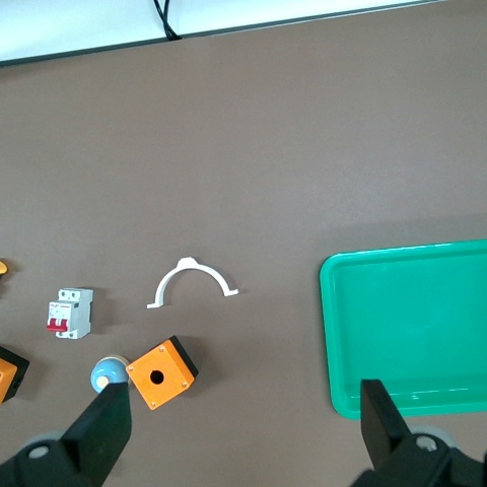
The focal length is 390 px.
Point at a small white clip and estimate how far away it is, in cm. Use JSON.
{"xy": [186, 263], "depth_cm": 64.3}
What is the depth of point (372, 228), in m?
0.636
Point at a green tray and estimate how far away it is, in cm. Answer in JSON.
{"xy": [438, 320], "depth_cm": 63.0}
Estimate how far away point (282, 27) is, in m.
0.642
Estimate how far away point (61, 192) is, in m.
0.669
